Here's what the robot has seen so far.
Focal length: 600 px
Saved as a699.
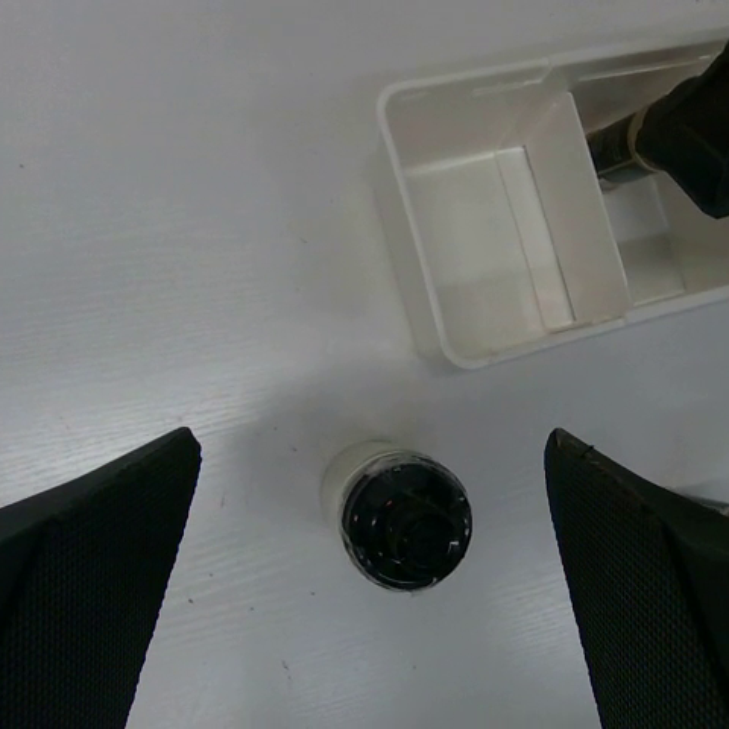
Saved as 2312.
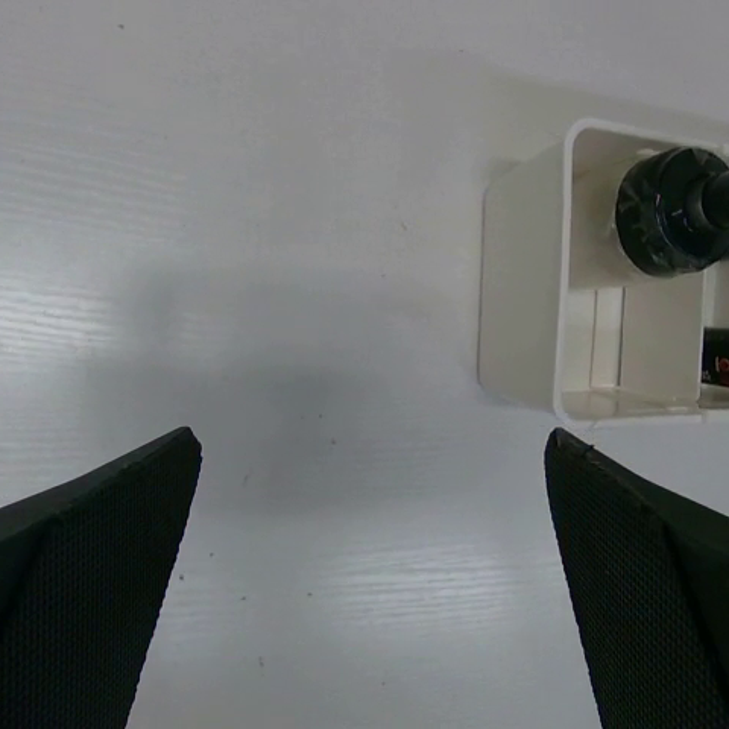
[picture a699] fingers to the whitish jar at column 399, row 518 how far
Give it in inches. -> 4.1 inches from the fingertips.
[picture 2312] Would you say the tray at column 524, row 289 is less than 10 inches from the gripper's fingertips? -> yes
